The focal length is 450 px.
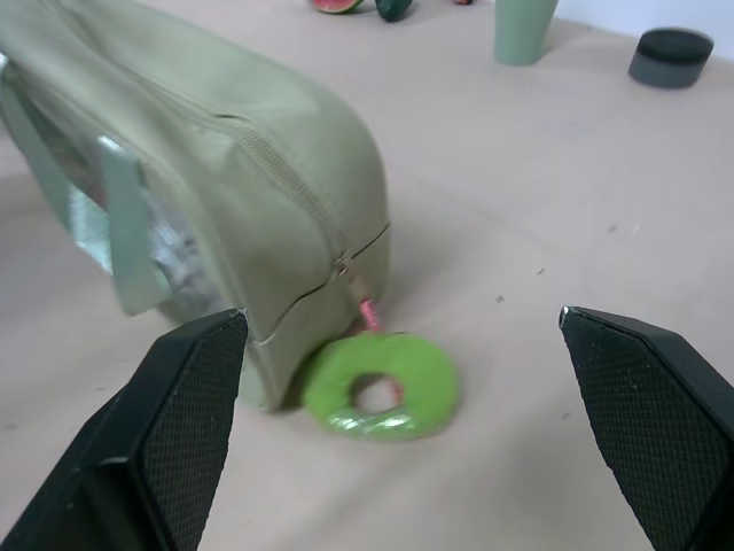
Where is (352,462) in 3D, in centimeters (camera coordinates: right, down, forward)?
(-0.4, 8.9, 21.6)

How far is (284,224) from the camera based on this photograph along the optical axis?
19.1 centimetres

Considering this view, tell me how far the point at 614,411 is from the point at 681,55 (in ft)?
1.68

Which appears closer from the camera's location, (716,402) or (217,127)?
(716,402)

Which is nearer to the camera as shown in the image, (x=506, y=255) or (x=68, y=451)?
(x=68, y=451)

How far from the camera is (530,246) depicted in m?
0.31

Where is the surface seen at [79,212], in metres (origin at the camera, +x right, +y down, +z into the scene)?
(-0.155, -0.034, 0.248)

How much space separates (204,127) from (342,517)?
0.18m

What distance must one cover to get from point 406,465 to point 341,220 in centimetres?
11.8

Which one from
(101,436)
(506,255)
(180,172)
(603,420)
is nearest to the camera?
(101,436)

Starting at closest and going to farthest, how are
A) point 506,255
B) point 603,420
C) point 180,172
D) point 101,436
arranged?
point 101,436, point 603,420, point 180,172, point 506,255

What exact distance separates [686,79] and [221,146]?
1.608 ft

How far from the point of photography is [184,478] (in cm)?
6.7

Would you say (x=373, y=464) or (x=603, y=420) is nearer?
(x=603, y=420)

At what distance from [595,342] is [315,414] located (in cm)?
16.8

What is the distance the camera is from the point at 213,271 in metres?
0.18

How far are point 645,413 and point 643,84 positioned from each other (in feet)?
1.67

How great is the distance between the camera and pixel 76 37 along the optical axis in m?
0.21

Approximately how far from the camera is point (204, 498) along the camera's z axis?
74 mm

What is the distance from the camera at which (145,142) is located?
17.0cm

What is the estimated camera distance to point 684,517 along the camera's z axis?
2.57 inches

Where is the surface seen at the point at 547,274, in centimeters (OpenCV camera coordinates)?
(12.0, 0.0, 29.3)

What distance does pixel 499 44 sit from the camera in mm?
516
